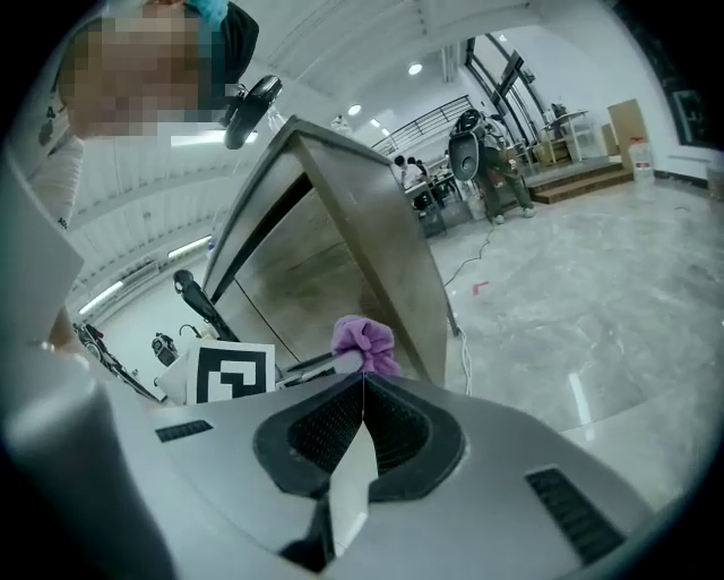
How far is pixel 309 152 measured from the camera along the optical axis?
0.541ft

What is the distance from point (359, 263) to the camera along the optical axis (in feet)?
0.724

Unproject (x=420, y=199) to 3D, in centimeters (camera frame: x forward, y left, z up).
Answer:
(263.1, -98.6, 154.4)

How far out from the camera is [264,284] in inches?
13.67

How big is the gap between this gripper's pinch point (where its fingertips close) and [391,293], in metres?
0.149

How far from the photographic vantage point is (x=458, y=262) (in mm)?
1306

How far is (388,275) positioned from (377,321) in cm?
7.3

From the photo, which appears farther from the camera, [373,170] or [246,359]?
[373,170]

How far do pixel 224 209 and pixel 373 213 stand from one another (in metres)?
4.948

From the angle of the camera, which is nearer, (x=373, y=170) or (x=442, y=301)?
(x=373, y=170)

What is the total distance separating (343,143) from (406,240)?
0.772ft

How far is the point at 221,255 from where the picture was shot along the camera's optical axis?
0.367 metres

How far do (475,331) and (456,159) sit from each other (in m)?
1.354

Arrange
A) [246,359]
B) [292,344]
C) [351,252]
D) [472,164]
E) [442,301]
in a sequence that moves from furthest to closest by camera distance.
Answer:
[472,164]
[442,301]
[292,344]
[351,252]
[246,359]

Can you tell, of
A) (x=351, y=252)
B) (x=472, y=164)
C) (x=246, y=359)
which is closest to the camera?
(x=246, y=359)

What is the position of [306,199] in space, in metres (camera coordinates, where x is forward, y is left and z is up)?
(0.202, 0.073, 0.118)

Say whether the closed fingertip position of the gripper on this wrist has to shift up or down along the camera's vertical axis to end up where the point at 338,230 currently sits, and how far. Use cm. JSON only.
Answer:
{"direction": "up", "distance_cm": 12.9}

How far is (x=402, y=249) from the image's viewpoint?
1.082ft

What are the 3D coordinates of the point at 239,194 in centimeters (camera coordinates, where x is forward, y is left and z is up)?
(22.9, 20.6, 16.2)

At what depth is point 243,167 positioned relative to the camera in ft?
7.992

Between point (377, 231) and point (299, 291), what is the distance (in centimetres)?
17.5

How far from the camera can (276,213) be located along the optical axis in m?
0.234

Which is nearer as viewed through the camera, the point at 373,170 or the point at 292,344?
the point at 373,170

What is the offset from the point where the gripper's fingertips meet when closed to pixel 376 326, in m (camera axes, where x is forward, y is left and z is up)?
(0.108, -0.025, 0.007)

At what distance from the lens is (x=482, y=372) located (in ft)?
1.623

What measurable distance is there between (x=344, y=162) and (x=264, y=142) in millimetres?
3508

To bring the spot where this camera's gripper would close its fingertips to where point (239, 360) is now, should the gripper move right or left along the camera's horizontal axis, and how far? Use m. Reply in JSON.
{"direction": "left", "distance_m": 0.085}
